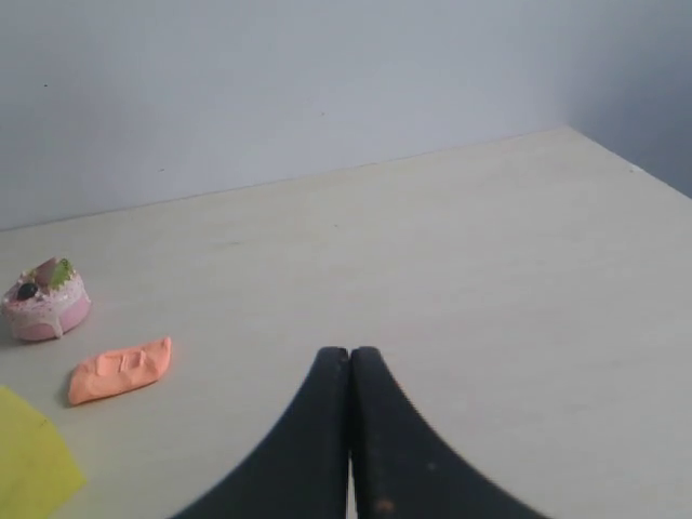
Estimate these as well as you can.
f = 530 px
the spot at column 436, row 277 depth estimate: 48.4 cm
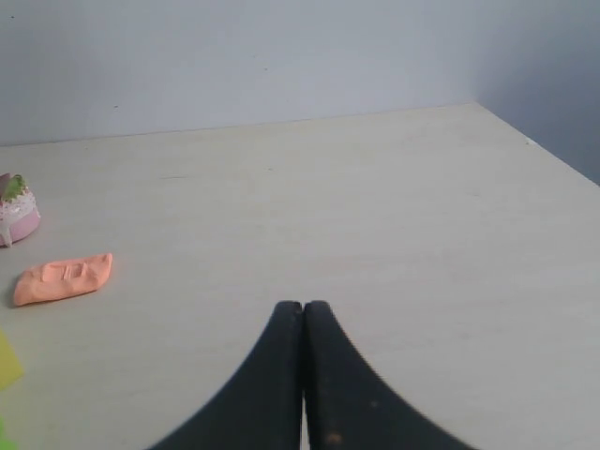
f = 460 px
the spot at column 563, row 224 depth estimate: 45.9 cm
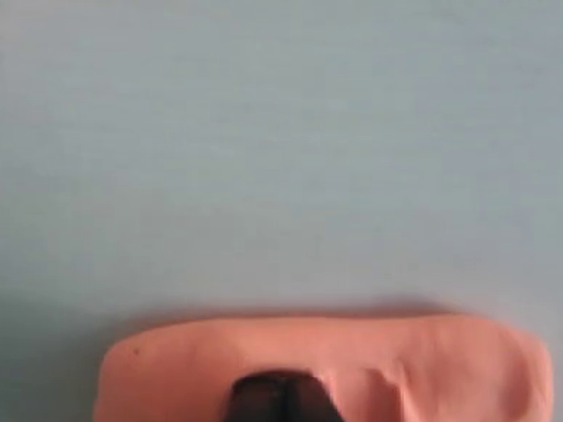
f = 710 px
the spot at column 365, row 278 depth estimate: 12.5 cm
